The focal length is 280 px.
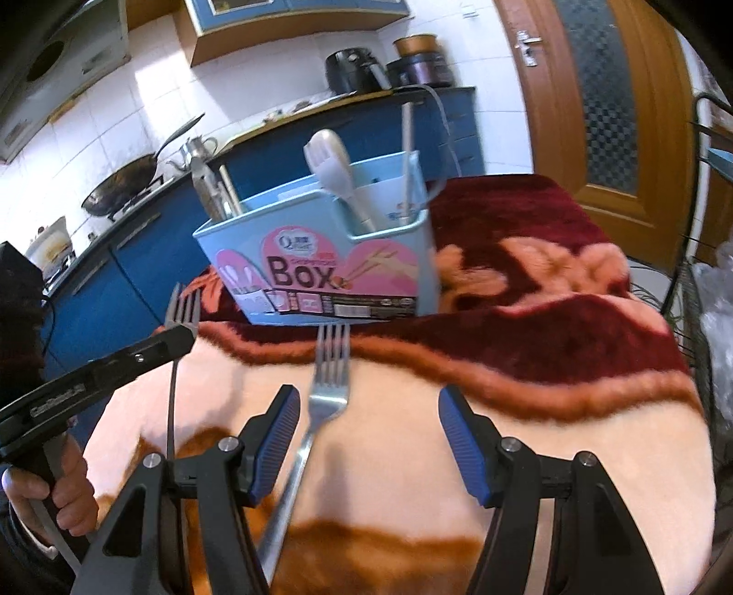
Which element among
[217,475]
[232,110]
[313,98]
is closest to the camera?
[217,475]

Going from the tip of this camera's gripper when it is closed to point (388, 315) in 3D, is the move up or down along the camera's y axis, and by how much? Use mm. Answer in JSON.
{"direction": "up", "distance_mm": 38}

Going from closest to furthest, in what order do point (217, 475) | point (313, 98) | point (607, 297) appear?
point (217, 475)
point (607, 297)
point (313, 98)

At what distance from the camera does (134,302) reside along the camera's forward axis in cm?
57.4

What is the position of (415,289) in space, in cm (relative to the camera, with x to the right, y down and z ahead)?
(3.3, -2.0, 19.1)

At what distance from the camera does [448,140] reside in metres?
1.056

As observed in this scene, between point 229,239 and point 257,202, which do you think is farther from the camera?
point 257,202

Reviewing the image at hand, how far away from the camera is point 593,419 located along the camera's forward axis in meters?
0.104

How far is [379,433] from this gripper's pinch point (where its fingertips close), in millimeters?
31

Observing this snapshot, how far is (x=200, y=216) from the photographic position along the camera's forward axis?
622 mm

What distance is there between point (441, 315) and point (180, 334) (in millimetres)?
176

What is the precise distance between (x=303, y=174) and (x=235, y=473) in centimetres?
85.9

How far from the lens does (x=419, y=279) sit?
0.612 ft

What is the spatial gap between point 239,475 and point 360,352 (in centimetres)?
13.2

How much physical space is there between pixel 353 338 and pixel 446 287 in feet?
0.313

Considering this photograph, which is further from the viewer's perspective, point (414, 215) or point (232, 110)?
point (232, 110)

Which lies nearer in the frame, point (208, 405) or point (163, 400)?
point (208, 405)

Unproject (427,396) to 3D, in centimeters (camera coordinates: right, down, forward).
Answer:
(3.4, 4.4, 15.2)

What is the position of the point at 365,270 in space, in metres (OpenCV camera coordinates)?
(-0.001, -0.031, 0.184)

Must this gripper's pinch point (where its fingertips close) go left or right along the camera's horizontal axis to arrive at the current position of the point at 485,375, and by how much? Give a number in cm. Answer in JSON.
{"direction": "right", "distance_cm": 6.6}

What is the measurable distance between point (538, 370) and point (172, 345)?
217mm

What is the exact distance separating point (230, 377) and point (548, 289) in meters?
0.275

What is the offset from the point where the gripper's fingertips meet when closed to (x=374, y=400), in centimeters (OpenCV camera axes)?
(0.3, 1.2, 3.2)

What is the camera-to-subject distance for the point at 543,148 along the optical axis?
0.903 metres

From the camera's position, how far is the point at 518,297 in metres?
0.206

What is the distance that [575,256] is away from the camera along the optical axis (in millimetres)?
194

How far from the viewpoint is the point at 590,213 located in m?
0.925
